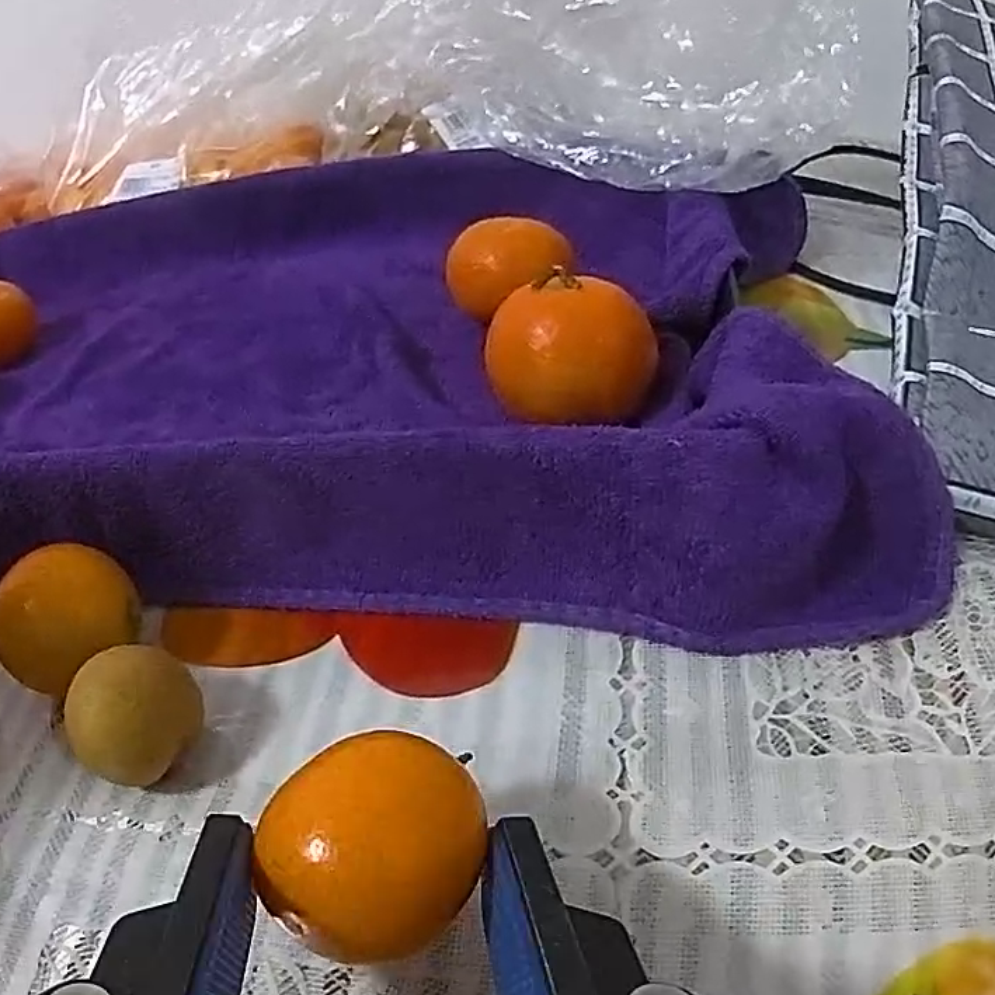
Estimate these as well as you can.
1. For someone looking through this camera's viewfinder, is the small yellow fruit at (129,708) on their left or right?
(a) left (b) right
(a)
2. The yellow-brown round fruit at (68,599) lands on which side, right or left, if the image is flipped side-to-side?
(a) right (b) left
(a)
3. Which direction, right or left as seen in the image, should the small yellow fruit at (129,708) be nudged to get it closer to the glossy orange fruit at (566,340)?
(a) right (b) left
(a)
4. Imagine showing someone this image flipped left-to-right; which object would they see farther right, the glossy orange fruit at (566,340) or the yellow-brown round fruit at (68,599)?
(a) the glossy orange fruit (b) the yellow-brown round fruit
(b)
